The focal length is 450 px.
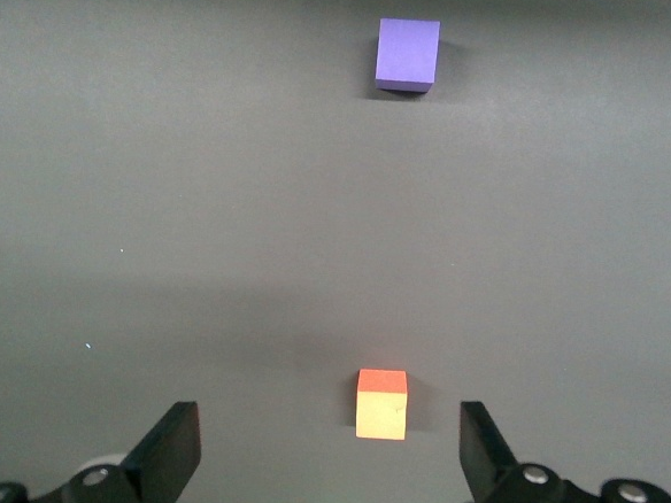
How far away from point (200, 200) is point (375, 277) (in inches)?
9.45

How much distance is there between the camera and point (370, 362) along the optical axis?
582mm

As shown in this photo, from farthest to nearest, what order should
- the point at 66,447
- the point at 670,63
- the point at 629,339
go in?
the point at 66,447, the point at 629,339, the point at 670,63

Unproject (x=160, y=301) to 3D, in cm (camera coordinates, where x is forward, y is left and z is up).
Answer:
(59.8, 23.3, -6.7)

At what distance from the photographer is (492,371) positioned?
22.28 inches

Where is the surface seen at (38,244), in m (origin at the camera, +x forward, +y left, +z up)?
(0.601, 0.396, 0.010)

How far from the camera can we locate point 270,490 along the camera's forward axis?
635 millimetres

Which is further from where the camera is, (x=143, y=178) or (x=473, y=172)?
(x=143, y=178)

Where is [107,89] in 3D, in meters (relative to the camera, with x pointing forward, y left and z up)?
(0.552, 0.278, 0.199)

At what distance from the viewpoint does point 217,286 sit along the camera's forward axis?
585 millimetres

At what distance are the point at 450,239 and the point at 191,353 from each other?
0.38 metres

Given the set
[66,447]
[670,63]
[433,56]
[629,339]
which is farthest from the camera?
[66,447]

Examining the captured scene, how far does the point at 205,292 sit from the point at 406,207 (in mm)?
283

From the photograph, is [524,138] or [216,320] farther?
[216,320]

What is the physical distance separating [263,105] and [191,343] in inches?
12.87

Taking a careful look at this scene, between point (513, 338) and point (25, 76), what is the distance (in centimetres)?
68.9

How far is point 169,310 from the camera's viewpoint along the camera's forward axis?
599 millimetres

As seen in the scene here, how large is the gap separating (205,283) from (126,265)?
108 mm

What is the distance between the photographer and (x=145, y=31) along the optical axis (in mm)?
534

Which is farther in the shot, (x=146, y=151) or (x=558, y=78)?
(x=146, y=151)

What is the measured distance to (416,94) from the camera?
51.4cm

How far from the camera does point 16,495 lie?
0.10 metres

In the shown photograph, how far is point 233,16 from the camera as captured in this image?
520 millimetres
